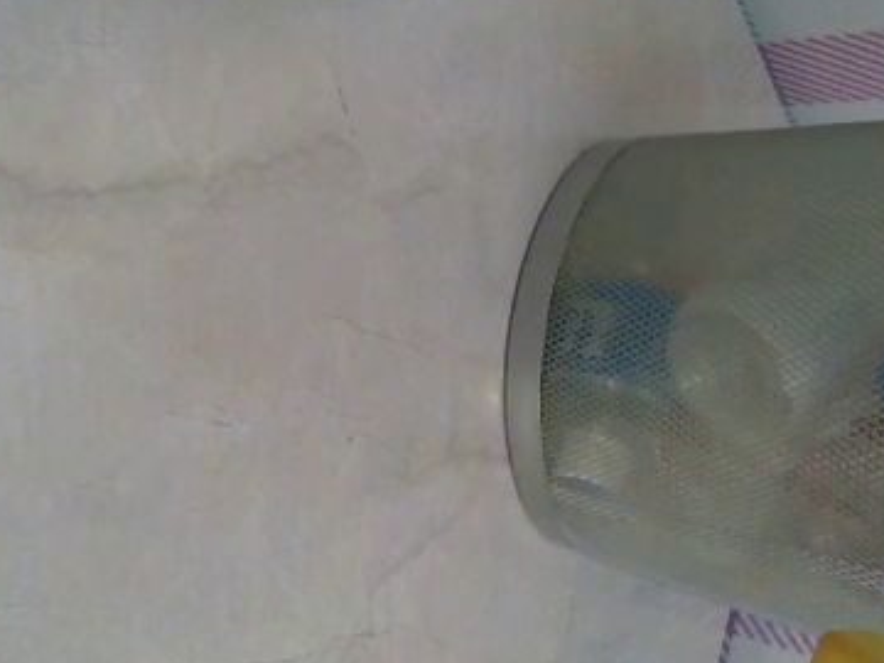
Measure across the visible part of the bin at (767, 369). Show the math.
Real size: about 20.3 cm
Edges: (805, 128), (805, 624)
Apparent size = 624 - 128 = 496 px
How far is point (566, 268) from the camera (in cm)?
41.8
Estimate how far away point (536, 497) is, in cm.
44.5
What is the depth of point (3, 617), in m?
0.25
